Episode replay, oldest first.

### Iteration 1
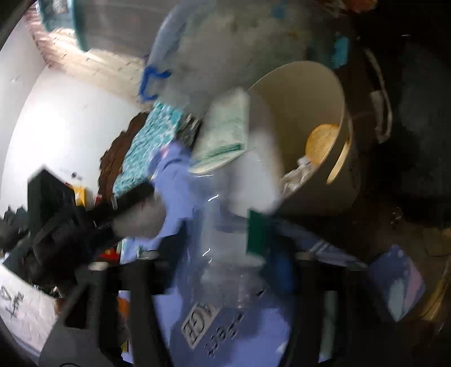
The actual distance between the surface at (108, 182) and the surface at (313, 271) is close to 268.4 cm.

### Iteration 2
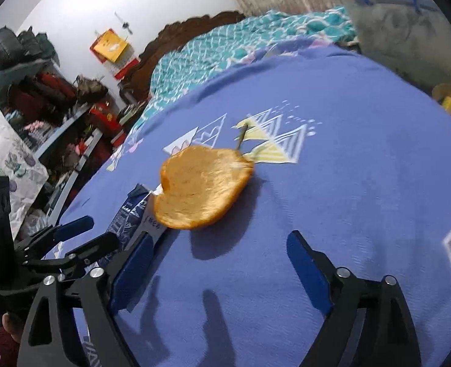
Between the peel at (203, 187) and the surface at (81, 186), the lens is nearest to the peel at (203, 187).
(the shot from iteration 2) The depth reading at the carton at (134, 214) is 17.0 cm.
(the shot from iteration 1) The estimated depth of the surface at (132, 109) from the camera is 220.9 cm.
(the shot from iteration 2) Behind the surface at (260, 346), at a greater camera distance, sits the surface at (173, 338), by 2.7 cm.
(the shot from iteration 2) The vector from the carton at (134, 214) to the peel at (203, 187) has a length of 7.6 cm.
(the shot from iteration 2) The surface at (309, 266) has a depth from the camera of 8.1 cm.
